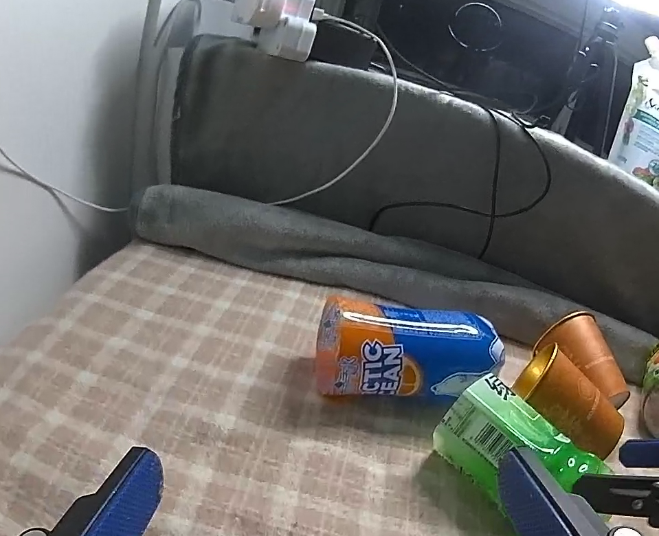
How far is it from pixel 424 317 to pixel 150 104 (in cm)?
34.9

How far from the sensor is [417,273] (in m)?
0.389

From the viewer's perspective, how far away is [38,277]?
1.057ft

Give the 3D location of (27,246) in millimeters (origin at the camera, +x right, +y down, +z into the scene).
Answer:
(-260, -29, 300)

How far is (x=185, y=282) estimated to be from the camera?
1.143 ft

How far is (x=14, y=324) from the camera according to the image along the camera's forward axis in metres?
0.295

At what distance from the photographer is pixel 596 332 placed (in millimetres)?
318

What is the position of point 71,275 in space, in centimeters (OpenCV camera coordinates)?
(-26.2, -0.1, 37.5)

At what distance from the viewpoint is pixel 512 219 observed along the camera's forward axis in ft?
1.264

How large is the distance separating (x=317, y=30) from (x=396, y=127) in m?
0.120

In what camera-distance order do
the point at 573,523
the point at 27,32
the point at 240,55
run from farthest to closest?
the point at 240,55, the point at 27,32, the point at 573,523

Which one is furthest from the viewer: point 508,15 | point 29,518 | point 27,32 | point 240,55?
point 508,15

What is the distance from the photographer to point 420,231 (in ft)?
1.350

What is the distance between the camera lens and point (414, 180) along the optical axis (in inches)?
15.39

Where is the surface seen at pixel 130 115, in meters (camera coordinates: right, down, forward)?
(-0.212, -0.171, 0.403)

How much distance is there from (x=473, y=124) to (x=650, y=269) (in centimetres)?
25.6

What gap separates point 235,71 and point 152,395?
0.301 m

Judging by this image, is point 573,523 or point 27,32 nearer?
point 573,523

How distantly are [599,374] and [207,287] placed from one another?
1.103 ft

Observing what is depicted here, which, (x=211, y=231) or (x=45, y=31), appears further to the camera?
(x=211, y=231)

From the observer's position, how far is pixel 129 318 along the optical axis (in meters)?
0.294

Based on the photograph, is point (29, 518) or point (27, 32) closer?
point (29, 518)

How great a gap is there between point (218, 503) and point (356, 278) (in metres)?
0.242
